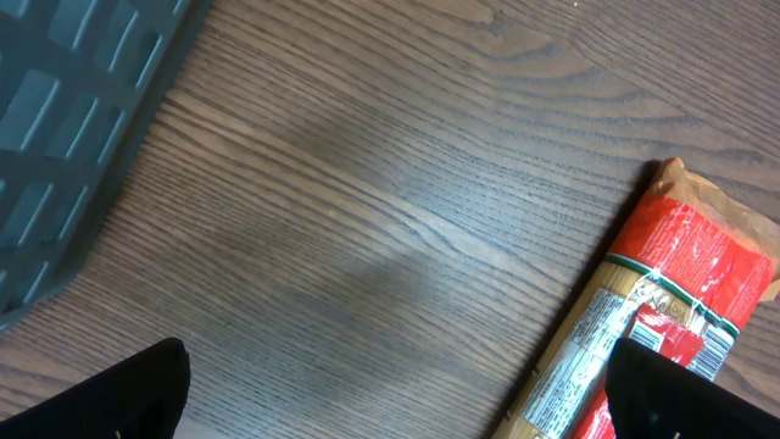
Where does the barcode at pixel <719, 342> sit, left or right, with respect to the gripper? right
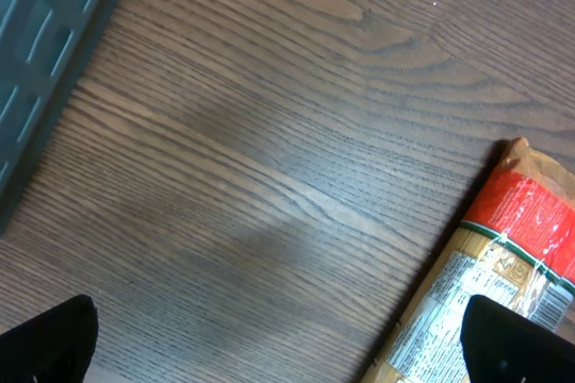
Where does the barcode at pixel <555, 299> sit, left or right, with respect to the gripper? right
